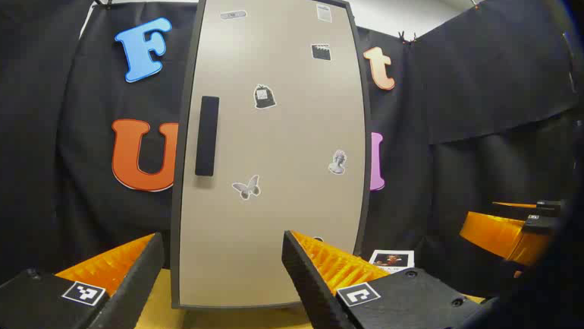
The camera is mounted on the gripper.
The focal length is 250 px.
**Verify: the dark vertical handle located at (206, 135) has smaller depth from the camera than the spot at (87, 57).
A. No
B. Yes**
B. Yes

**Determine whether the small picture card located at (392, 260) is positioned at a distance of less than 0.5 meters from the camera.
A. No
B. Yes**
A. No

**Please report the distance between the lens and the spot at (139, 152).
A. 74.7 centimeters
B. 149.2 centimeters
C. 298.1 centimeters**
A. 74.7 centimeters

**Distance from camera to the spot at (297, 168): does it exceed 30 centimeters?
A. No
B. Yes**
B. Yes

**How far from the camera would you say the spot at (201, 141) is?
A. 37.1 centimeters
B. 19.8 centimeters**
A. 37.1 centimeters

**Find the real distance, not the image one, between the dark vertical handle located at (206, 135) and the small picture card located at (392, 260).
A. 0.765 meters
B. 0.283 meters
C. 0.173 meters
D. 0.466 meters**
A. 0.765 meters

